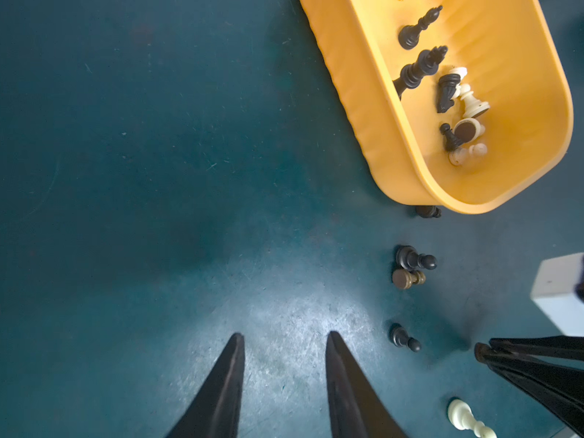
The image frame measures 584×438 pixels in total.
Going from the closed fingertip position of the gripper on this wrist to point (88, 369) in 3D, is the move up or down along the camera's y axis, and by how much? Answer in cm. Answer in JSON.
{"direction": "down", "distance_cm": 3.9}

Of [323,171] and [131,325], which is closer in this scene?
[131,325]

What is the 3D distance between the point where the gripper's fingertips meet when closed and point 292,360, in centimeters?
10.5

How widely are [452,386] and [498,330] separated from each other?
2.87 inches

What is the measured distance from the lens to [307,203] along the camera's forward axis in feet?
0.648

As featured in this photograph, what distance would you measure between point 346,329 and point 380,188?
0.114 metres

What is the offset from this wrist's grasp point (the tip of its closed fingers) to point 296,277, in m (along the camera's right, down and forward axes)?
(0.006, -0.006, 0.095)

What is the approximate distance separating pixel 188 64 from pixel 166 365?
0.648 feet

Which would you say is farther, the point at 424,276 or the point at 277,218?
the point at 424,276

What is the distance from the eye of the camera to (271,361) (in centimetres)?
18.3

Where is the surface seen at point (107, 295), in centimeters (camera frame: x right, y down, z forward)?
(-11.7, 4.6, 15.3)

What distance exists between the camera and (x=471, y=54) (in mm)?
235

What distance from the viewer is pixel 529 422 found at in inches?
10.13

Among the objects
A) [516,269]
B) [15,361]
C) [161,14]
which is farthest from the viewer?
[516,269]

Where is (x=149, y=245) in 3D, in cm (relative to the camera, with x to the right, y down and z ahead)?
(-9.6, 1.7, 16.2)

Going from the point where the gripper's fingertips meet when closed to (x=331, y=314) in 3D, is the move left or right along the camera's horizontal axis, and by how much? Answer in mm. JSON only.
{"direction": "right", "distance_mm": 34}

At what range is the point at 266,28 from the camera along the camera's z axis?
194 mm

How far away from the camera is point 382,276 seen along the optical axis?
0.704ft

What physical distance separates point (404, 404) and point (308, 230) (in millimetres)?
163

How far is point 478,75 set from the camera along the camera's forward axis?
0.236 meters

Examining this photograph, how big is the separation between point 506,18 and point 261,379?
13.14 inches

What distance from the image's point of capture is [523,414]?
25.5cm

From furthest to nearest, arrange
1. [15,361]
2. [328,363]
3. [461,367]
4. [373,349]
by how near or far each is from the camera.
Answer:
1. [461,367]
2. [373,349]
3. [15,361]
4. [328,363]

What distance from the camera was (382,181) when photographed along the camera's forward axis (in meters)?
0.201

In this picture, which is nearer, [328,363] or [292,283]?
[328,363]

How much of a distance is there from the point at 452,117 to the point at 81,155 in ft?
1.016

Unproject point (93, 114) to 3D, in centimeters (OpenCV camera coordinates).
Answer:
(-13.0, -6.4, 15.6)
